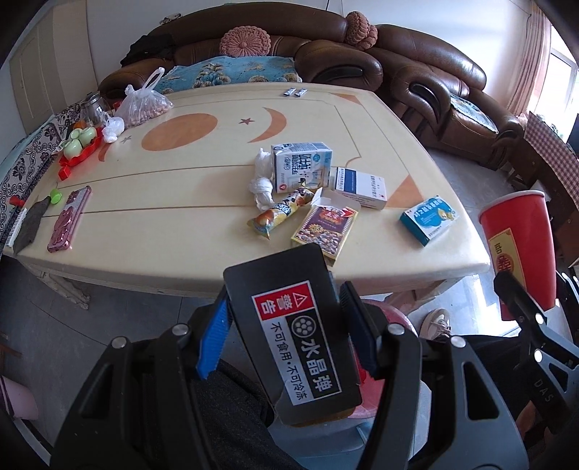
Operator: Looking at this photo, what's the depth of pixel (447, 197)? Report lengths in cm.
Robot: 36.9
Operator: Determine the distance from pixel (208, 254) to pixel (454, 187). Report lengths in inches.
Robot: 59.4
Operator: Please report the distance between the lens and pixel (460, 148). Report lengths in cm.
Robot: 124.2
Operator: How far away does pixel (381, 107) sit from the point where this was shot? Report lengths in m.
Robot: 0.623
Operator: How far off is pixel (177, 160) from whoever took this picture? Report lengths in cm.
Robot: 39.3
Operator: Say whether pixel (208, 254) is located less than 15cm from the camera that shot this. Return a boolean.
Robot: False
